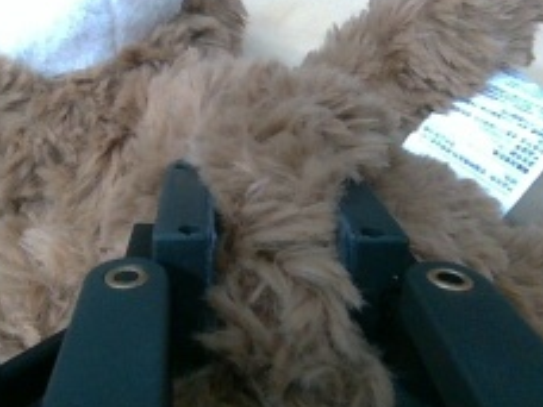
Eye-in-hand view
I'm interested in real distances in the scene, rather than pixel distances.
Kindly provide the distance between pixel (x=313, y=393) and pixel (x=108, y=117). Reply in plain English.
The actual distance between pixel (x=313, y=393) and pixel (x=108, y=117) is close to 4.0 inches.

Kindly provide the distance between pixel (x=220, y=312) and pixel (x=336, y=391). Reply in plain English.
The actual distance between pixel (x=220, y=312) and pixel (x=336, y=391) is close to 0.8 inches.

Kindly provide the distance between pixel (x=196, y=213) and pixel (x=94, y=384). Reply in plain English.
The actual distance between pixel (x=196, y=213) and pixel (x=94, y=384) is close to 1.4 inches.

